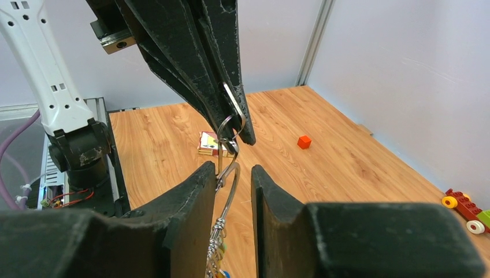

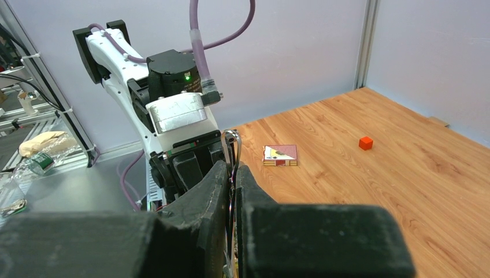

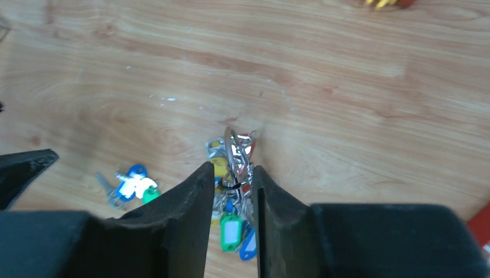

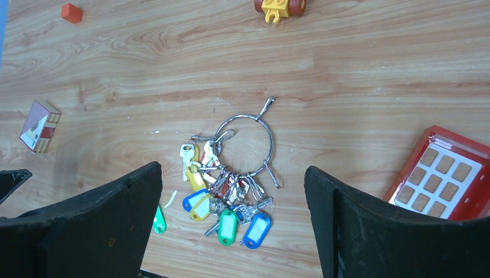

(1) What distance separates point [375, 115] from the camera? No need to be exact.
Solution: 0.27m.
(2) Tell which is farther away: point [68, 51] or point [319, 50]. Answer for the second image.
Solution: Point [319, 50].
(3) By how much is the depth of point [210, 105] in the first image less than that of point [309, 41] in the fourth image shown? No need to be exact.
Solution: 0.18m.
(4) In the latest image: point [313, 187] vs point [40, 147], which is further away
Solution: Point [40, 147].
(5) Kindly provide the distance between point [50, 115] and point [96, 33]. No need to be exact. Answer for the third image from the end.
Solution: 0.84m.
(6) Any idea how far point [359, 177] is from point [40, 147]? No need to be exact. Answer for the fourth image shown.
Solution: 0.58m.
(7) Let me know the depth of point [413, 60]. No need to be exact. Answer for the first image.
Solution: 0.64m.
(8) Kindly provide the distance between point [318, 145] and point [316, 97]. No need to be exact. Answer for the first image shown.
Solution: 0.28m.
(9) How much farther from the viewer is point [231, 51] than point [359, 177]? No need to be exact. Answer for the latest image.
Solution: 0.08m.
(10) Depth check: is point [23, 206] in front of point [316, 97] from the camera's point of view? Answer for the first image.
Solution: Yep.
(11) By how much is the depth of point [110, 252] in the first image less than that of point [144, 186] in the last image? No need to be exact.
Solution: 0.08m.
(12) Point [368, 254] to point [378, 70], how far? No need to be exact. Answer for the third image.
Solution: 0.27m.
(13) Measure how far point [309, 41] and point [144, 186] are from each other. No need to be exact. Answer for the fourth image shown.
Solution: 0.27m.
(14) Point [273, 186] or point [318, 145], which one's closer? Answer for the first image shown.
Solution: Point [273, 186].
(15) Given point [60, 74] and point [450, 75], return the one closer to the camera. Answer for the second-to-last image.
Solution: Point [450, 75].
